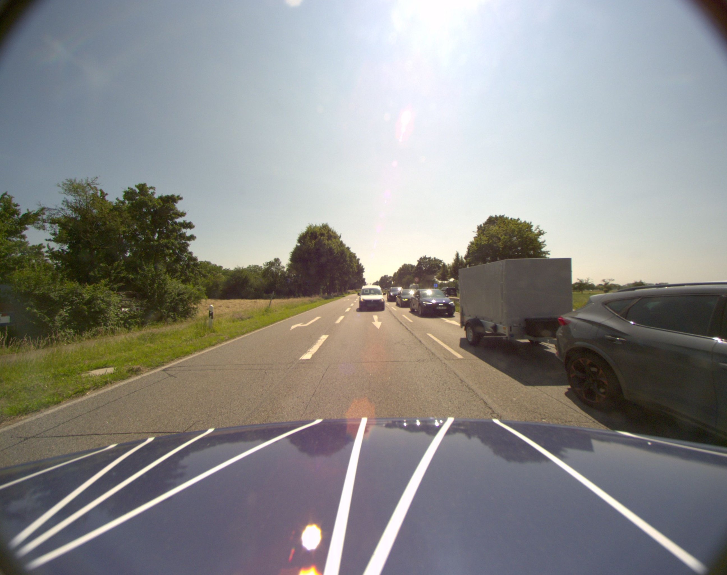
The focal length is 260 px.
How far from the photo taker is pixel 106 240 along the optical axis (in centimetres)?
1922

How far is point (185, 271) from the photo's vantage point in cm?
2127

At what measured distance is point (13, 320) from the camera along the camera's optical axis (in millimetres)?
10341

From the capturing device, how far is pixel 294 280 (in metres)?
66.2

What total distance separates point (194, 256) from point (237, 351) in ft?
62.5

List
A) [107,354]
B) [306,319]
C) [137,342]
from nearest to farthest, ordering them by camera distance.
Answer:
[107,354] → [137,342] → [306,319]

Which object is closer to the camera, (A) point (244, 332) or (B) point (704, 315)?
(B) point (704, 315)

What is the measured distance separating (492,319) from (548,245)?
35.7 metres

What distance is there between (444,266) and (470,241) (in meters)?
33.6

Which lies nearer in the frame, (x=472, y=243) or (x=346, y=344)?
(x=346, y=344)

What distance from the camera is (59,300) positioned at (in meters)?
11.6

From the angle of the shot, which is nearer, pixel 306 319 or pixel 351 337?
pixel 351 337

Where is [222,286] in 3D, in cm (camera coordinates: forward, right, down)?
(6559, -3657, -88)

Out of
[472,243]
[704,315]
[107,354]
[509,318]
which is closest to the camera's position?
[704,315]

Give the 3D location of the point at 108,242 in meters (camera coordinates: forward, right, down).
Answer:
(19.24, -19.29, -3.58)

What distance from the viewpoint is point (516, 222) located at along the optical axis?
1290 inches

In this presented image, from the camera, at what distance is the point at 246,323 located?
43.7 ft

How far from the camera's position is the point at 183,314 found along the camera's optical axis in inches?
760

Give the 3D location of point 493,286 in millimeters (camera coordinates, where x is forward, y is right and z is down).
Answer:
(5648, 2840, -91)

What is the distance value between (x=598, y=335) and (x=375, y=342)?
215 inches

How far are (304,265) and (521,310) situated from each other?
1613 inches

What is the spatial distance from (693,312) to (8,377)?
1070cm

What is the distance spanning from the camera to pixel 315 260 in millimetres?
43323
